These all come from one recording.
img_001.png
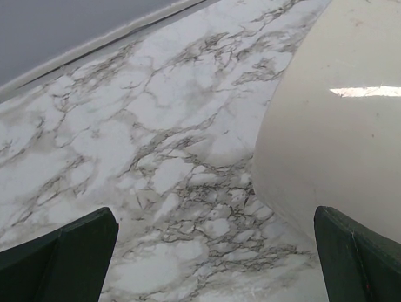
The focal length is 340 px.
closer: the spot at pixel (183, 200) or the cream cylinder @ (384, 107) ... the cream cylinder @ (384, 107)
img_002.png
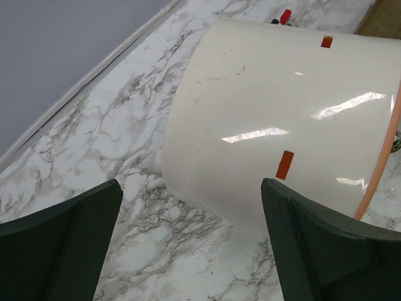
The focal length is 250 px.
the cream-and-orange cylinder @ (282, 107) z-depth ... 18.9 centimetres
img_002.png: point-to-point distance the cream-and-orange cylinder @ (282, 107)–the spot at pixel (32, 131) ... 58.8 centimetres
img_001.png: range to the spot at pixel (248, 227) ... 39.5 centimetres
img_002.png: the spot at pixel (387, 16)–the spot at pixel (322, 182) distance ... 32.0 centimetres
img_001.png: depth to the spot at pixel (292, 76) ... 20.1 centimetres
